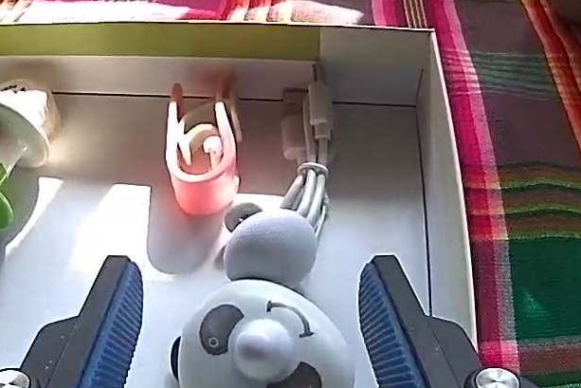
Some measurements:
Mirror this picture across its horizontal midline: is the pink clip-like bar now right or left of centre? Left
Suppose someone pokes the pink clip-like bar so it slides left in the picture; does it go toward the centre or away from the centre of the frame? Away from the centre
